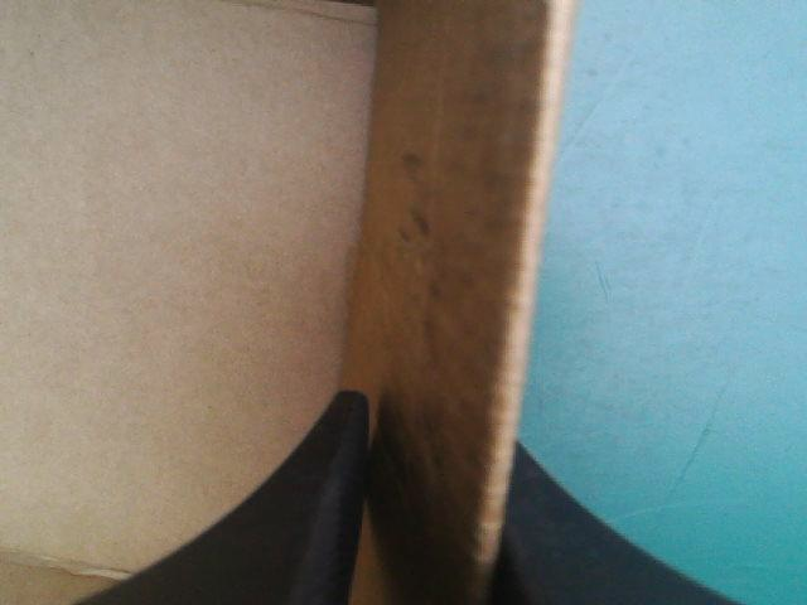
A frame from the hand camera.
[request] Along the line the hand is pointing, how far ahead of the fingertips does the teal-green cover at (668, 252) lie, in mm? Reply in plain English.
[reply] The remaining forward travel before the fingers are even with the teal-green cover at (668, 252) is 70 millimeters.
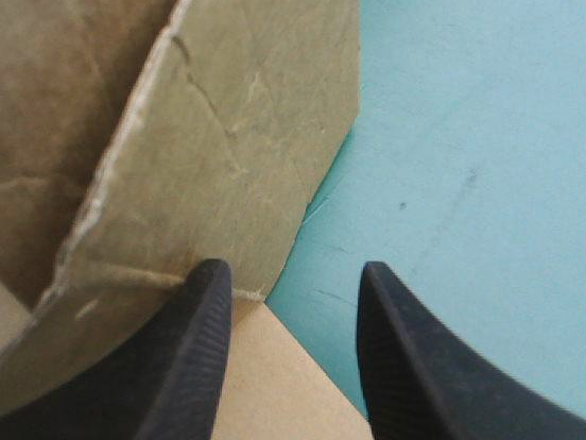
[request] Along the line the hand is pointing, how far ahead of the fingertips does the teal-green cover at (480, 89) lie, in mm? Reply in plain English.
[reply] The remaining forward travel before the fingers are even with the teal-green cover at (480, 89) is 163 millimeters.
